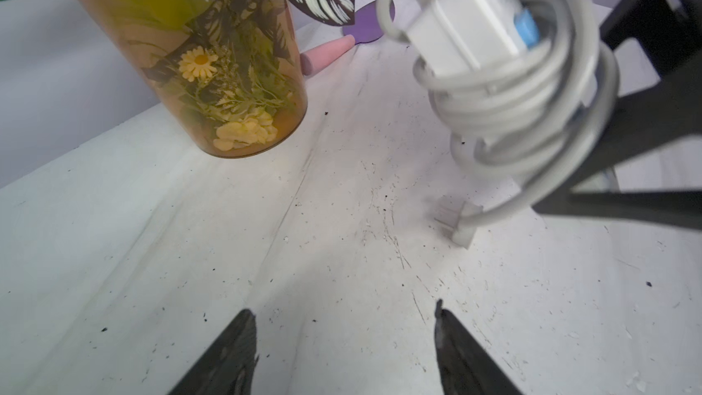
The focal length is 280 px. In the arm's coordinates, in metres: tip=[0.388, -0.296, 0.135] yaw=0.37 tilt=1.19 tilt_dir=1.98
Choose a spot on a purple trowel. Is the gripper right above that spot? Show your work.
Purple trowel: pixel (331, 51)
Where the gripper would land: (367, 373)
Offset right in the picture ~ -0.030 m
Offset up in the picture ~ 0.328 m
Picture right, in the arm's axes = (cos(yaw), sin(yaw)) = (cos(0.37), sin(0.37)) = (0.932, 0.362)
Picture up, in the arm's axes = (-sin(yaw), cos(yaw)) = (-0.362, 0.932)
Move = offset right * picture right + offset up * picture up = -0.030 * (0.932, 0.362) + 0.328 * (-0.362, 0.932) = (-0.147, 0.295) m
Target = tip + move = (0.388, -0.296) + (-0.147, 0.295) = (0.241, -0.001) m
Length of the move = sqrt((-0.147)**2 + 0.295**2) = 0.330 m
Lined up (within 0.02 m)? 0.330 >= 0.02, so no
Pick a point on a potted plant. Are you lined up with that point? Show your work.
Potted plant: pixel (179, 8)
Where the gripper would land: (367, 373)
Offset right in the picture ~ -0.110 m
Offset up in the picture ~ 0.177 m
Picture right, in the arm's axes = (cos(yaw), sin(yaw)) = (cos(0.37), sin(0.37)) = (0.932, 0.362)
Picture up, in the arm's axes = (-sin(yaw), cos(yaw)) = (-0.362, 0.932)
Move = offset right * picture right + offset up * picture up = -0.110 * (0.932, 0.362) + 0.177 * (-0.362, 0.932) = (-0.167, 0.125) m
Target = tip + move = (0.388, -0.296) + (-0.167, 0.125) = (0.221, -0.171) m
Length of the move = sqrt((-0.167)**2 + 0.125**2) = 0.209 m
Lined up (within 0.02 m)? 0.209 >= 0.02, so no
